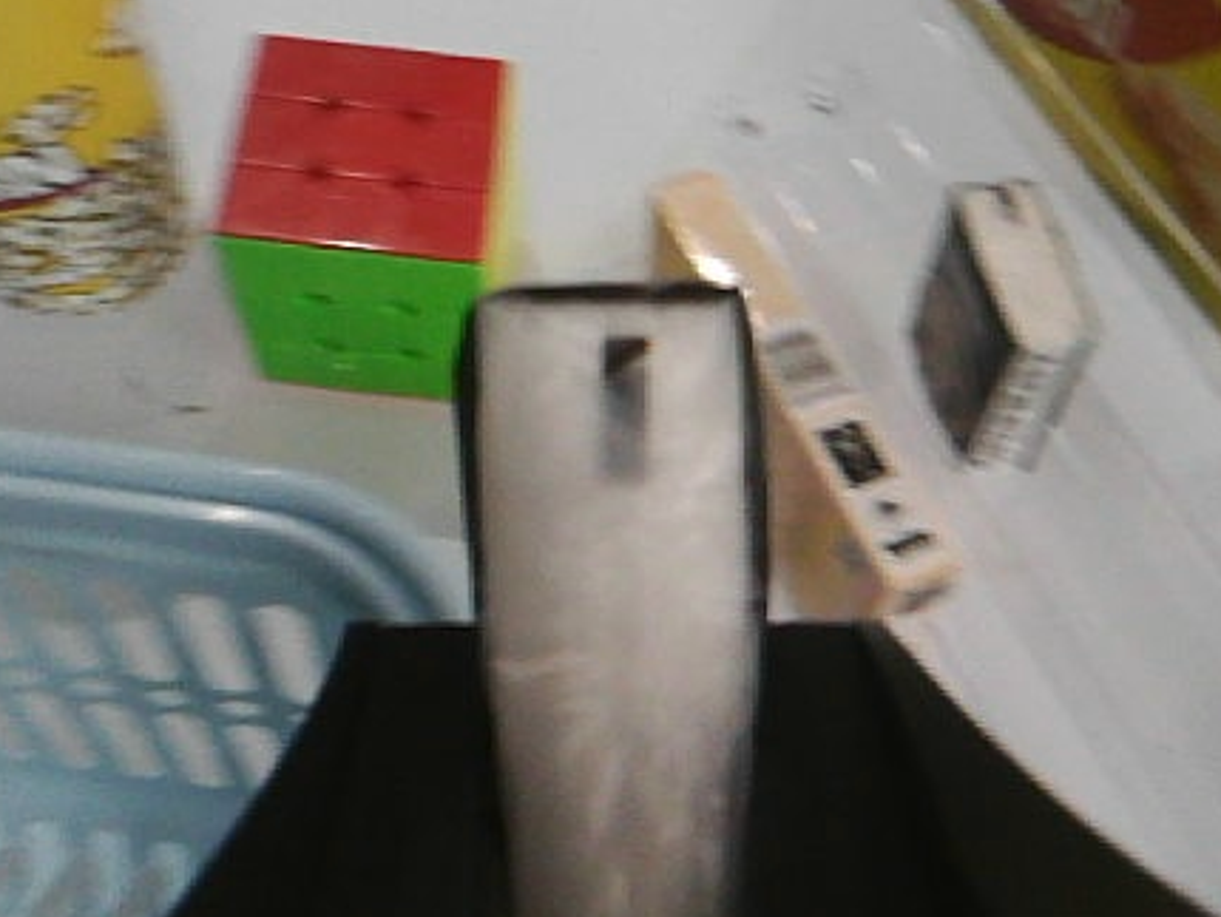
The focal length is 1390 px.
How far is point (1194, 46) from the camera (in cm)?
33.9
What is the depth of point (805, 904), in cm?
8.3
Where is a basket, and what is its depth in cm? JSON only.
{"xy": [4, 668], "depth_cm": 35.6}
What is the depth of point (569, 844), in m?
0.095
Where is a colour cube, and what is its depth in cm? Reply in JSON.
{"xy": [362, 242], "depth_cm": 43.7}
